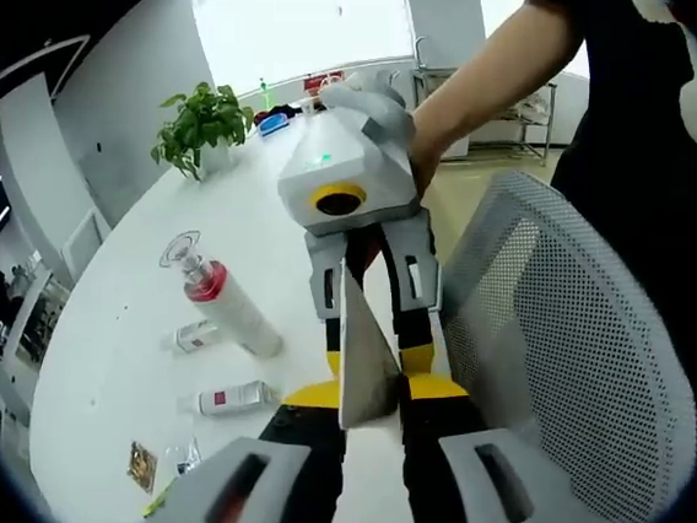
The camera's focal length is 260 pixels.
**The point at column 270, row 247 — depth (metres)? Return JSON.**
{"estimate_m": 0.43}

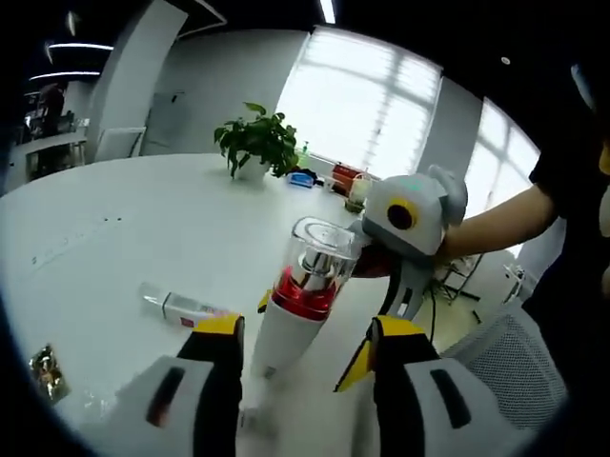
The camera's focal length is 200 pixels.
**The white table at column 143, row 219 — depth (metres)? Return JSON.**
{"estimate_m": 0.31}

